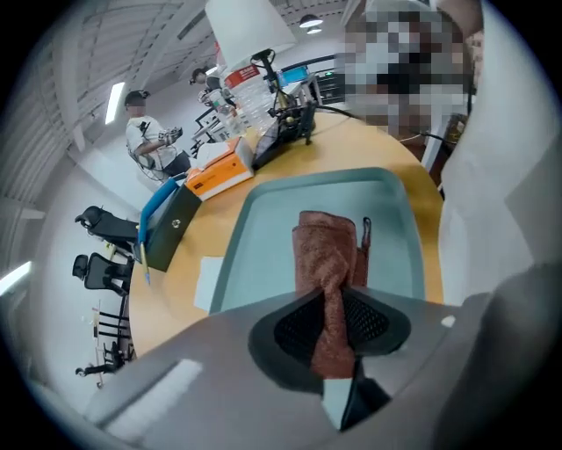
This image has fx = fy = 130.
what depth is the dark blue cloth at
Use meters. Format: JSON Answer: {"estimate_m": null}
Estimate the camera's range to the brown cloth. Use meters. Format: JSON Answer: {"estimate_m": 0.123}
